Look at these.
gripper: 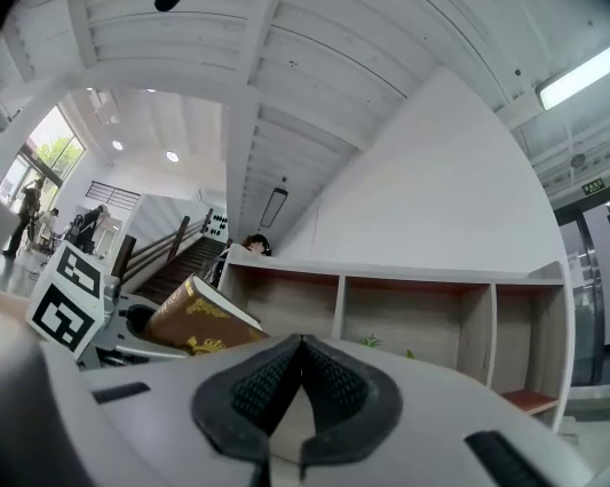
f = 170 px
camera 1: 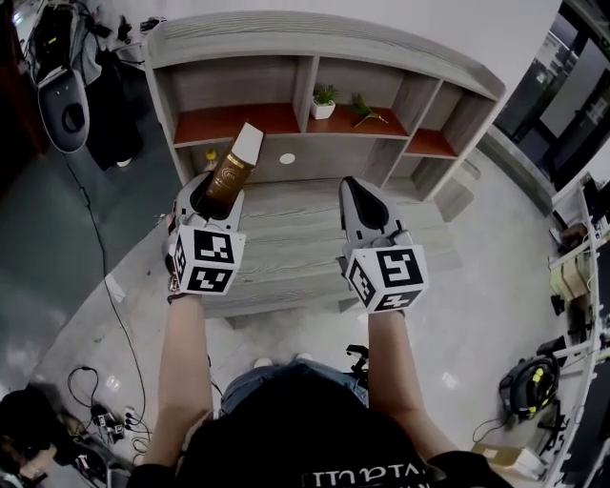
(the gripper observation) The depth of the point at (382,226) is 1.0 meters.
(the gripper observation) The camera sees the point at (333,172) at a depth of 2.1 meters.
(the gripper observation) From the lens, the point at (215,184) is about 5.7 meters away.
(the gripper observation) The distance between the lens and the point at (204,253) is 4.8 meters.
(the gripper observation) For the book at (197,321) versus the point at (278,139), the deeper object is the point at (278,139).
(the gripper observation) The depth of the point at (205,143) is 3.7 meters.
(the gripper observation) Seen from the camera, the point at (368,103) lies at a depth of 1.2 meters.
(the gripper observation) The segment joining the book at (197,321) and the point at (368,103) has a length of 1.8 meters.
